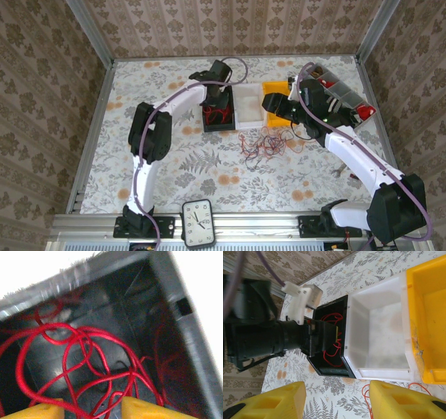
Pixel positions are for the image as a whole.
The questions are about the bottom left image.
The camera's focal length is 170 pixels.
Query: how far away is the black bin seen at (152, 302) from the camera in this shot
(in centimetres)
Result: The depth is 8.4 cm.
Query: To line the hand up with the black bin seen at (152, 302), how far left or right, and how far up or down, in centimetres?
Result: Go 3.0 cm right and 5.5 cm up.
